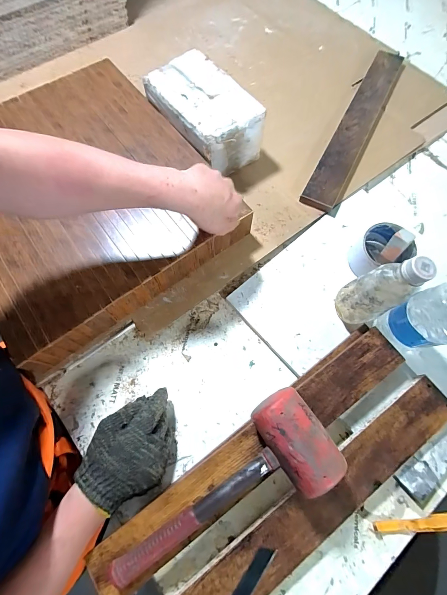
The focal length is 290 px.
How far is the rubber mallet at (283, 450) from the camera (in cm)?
32.4
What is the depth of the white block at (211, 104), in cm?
54.6
